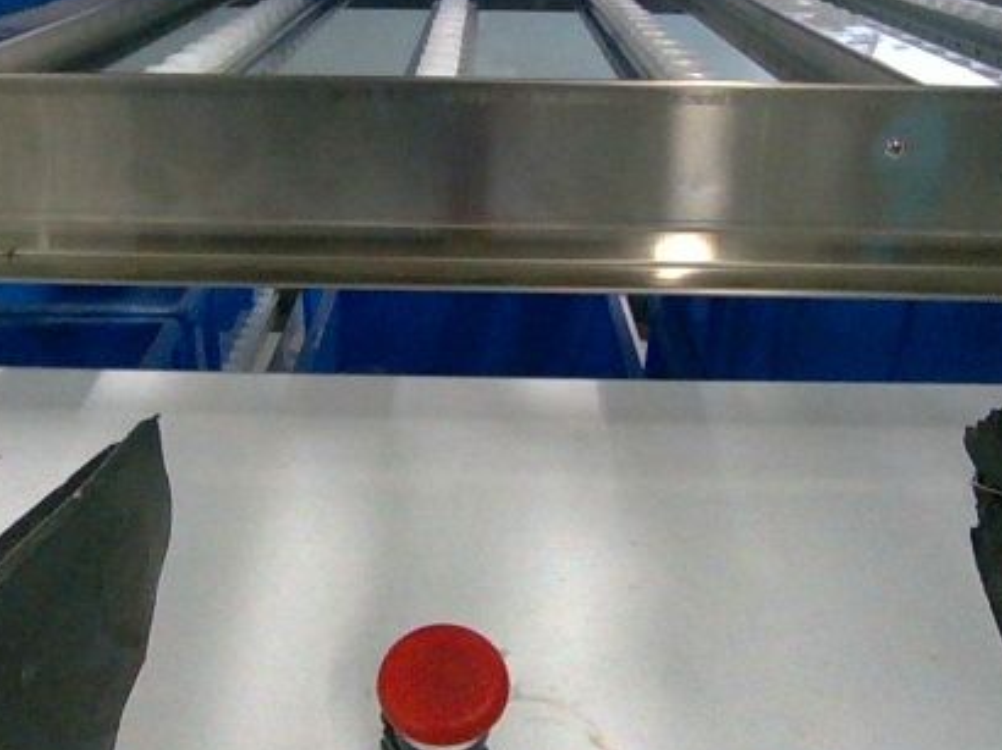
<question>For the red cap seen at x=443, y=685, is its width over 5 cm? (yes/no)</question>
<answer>No.</answer>
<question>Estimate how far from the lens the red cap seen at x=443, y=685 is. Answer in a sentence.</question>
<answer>The camera sees the red cap seen at x=443, y=685 at a depth of 28.3 cm.</answer>
